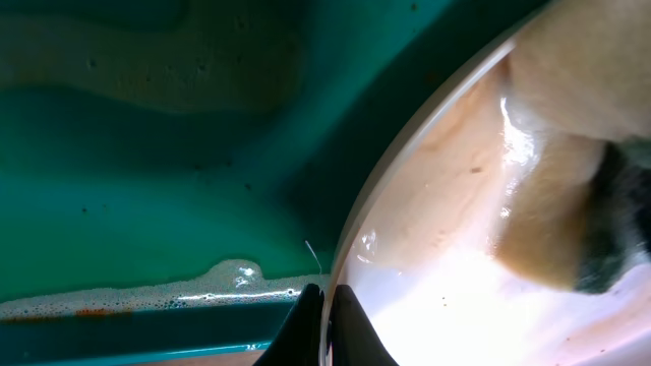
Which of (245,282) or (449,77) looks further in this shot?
(245,282)

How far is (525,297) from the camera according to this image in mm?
132

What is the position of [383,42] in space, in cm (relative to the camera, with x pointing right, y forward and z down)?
(1.2, 7.1, -3.1)

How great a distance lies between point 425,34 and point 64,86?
0.247 ft

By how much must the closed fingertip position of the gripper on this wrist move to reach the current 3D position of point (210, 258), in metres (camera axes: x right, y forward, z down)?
(-0.034, 0.002, -0.012)

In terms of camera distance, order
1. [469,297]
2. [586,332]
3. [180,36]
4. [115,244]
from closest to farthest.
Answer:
[180,36] < [115,244] < [469,297] < [586,332]

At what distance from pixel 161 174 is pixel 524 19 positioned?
0.305 ft

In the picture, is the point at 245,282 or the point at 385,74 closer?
the point at 385,74

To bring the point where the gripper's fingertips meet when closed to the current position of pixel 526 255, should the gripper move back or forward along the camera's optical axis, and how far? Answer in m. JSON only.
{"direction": "forward", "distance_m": 0.025}

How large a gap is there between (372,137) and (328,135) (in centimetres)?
1.2

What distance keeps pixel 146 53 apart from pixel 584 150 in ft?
0.40

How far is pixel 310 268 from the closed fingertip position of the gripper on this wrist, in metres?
0.01

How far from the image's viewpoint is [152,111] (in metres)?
0.07

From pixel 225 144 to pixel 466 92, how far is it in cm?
6.1

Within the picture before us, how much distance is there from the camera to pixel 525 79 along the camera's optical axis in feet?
0.28

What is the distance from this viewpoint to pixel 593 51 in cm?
8.3

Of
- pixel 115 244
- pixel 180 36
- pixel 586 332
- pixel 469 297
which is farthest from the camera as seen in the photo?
pixel 586 332

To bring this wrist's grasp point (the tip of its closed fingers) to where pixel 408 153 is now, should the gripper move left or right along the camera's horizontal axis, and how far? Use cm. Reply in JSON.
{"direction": "right", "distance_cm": 2.3}

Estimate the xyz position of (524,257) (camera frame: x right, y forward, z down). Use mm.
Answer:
(72, 121, 27)

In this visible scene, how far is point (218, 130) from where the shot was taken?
0.08 meters

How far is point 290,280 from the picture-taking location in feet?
0.35

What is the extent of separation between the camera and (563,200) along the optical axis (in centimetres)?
11.0

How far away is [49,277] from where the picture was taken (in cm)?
9.1

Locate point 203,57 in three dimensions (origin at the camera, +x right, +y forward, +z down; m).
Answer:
(-0.025, 0.066, -0.026)

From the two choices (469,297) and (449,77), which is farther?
(469,297)

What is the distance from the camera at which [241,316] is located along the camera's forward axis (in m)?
0.11
